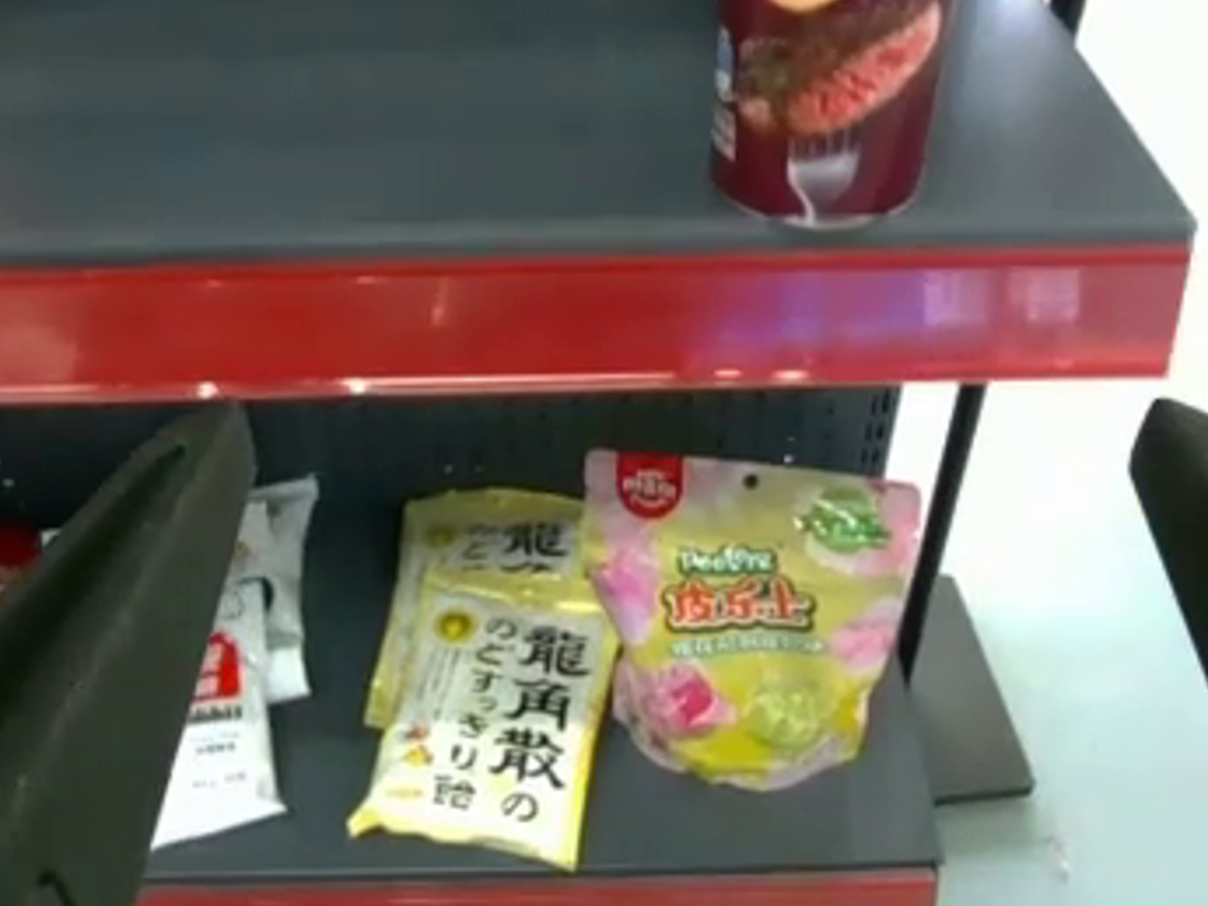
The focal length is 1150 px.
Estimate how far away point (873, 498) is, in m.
0.596
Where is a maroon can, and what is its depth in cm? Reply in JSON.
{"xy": [842, 26], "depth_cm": 30.0}
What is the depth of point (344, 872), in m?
0.648
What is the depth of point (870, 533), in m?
0.587
